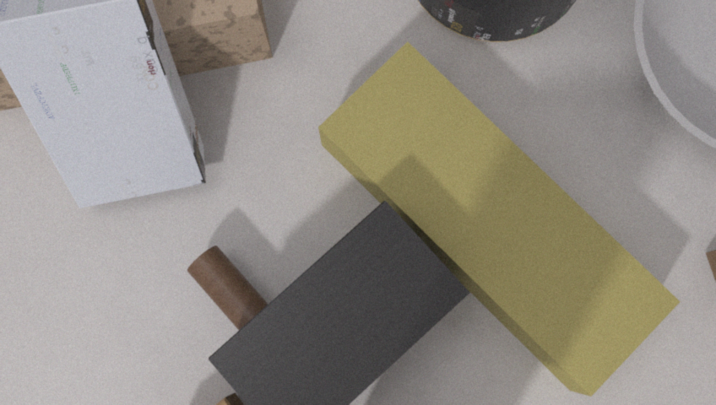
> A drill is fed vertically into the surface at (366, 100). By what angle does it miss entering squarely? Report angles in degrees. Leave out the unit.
0
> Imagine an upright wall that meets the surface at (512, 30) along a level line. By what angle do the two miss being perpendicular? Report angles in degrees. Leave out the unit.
90
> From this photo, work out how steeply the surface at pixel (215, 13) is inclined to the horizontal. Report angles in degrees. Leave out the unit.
0
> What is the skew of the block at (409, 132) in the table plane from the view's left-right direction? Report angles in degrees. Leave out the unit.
45
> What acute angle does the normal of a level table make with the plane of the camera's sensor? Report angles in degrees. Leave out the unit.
81
